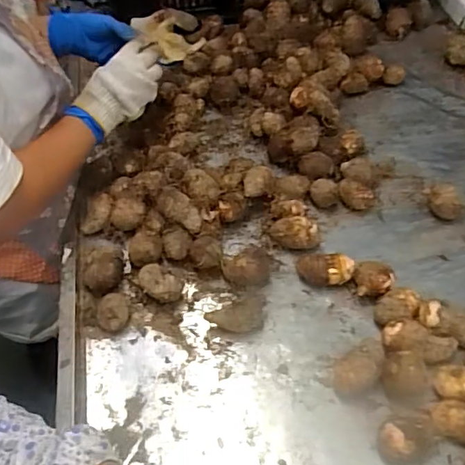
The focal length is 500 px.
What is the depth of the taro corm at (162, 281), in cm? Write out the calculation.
Edges: (138, 271), (181, 297)
Physical size ≈ 6.1 cm
Size in the image = sqrt((181 - 138)^2 + (297 - 271)^2) = 50 px
Distance from the camera = focal length * physical size / size in the image = 500 * 6.1 / 50 = 61.0 cm
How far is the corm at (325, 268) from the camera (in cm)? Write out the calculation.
Edges: (295, 269), (354, 269)
Physical size ≈ 7.2 cm
Size in the image = 354 - 295 = 59 px
Distance from the camera = focal length * physical size / size in the image = 500 * 7.2 / 59 = 61.0 cm
